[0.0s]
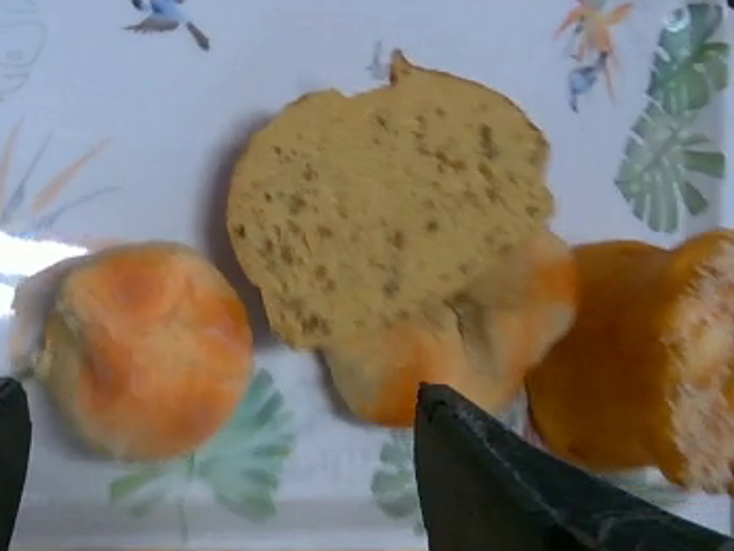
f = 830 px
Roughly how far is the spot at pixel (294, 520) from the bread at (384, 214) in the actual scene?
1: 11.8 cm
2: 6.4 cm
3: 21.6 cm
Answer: 1
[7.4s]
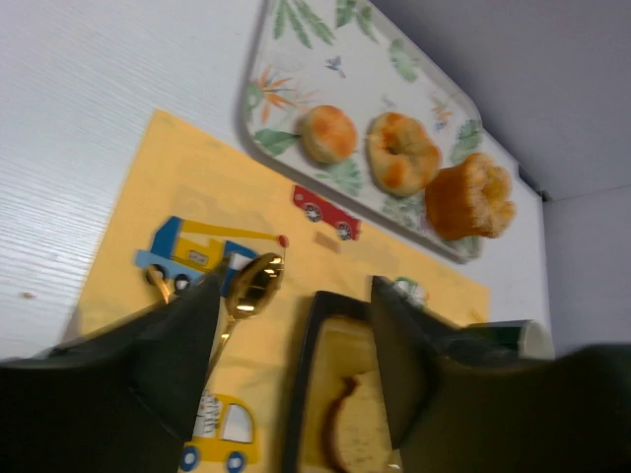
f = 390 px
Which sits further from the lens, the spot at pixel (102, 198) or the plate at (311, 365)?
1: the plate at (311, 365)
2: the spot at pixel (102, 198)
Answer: 1
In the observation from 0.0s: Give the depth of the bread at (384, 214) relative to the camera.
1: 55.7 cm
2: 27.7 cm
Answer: 2
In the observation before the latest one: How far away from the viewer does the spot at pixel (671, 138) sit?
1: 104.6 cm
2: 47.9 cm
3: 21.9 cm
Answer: 2
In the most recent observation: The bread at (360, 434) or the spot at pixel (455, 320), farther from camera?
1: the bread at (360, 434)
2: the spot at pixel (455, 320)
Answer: 2
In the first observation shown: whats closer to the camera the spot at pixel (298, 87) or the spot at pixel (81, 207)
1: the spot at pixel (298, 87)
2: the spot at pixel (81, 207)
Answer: 2
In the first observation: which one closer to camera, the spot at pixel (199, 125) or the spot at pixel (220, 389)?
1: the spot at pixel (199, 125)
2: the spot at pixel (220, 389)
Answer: 2
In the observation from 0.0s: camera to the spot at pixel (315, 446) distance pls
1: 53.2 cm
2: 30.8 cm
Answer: 2
